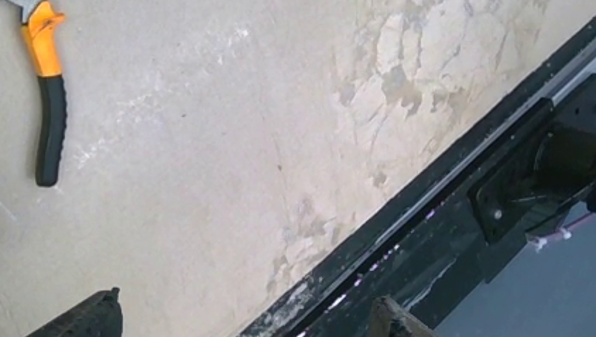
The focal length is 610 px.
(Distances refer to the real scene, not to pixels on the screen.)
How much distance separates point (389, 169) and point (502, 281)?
0.708 ft

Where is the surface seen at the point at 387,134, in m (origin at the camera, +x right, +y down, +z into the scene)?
(0.069, -0.026, 0.476)

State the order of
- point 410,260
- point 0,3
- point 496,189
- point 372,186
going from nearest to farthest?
point 0,3, point 372,186, point 410,260, point 496,189

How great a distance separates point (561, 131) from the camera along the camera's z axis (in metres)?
0.576

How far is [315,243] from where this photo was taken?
461 millimetres

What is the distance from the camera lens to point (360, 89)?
44.7cm

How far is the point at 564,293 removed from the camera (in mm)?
695

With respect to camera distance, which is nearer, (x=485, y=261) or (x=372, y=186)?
(x=372, y=186)

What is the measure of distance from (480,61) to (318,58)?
17.1 centimetres

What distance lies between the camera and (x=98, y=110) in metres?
0.337

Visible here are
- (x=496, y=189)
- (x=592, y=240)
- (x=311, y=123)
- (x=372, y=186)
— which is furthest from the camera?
(x=592, y=240)

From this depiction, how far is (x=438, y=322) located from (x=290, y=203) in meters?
0.223

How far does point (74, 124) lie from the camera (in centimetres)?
33.1

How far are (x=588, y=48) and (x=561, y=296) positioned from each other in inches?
10.92

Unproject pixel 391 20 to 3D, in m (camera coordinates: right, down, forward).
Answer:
(0.067, -0.106, 0.448)

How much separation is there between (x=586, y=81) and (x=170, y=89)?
440 mm

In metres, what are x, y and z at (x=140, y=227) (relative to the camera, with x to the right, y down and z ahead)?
(-0.097, 0.037, 0.370)

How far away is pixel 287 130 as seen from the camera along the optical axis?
418 millimetres

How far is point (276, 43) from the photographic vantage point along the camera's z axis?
0.395m

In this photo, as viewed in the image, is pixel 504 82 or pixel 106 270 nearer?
pixel 106 270

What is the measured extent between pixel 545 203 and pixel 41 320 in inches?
18.46

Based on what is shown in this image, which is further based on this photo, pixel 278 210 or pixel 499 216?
pixel 499 216

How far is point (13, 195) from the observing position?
1.052 feet
